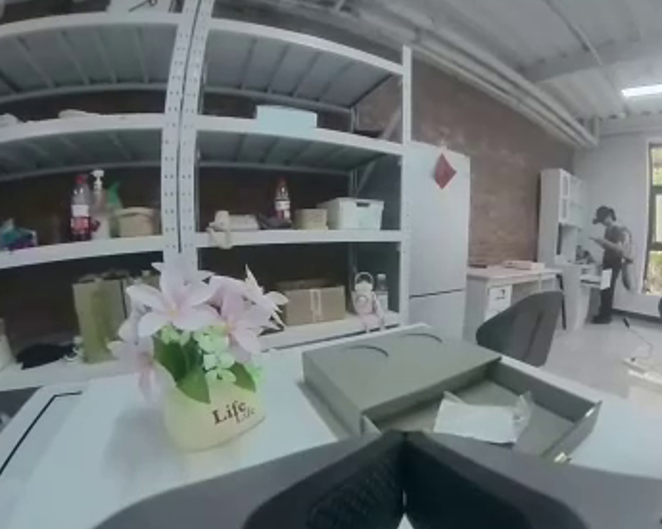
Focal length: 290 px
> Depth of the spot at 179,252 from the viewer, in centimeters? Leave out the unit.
100.8
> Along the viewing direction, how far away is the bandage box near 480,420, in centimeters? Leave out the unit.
26.5
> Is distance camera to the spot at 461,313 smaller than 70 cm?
Nope
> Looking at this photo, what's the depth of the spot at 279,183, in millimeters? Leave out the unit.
1280
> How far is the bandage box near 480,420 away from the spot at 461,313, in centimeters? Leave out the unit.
159.7
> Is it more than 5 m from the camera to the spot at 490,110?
Nope
